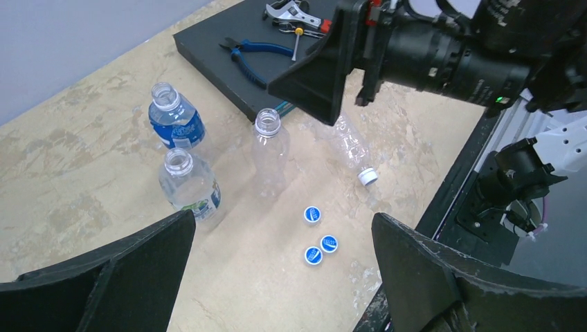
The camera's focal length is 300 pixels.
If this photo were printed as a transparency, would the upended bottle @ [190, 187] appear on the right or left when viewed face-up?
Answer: Left
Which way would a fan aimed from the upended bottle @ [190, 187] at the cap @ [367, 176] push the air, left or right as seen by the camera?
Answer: Right
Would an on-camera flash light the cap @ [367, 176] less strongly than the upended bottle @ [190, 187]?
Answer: Yes
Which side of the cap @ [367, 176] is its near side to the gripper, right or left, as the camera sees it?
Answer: Left
